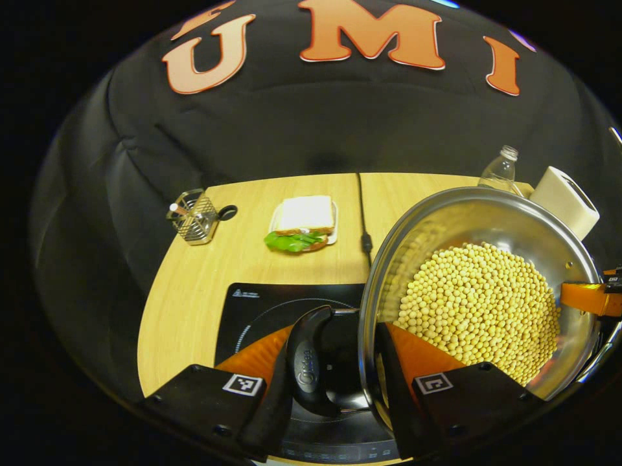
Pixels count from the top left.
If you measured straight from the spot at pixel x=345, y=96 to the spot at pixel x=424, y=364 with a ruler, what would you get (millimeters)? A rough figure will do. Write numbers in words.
four hundred seventy-seven millimetres

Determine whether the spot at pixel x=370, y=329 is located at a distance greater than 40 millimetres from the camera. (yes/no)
yes

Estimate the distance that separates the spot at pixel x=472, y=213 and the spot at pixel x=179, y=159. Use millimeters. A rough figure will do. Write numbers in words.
six hundred seventy-four millimetres

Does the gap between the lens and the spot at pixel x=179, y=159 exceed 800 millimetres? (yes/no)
no

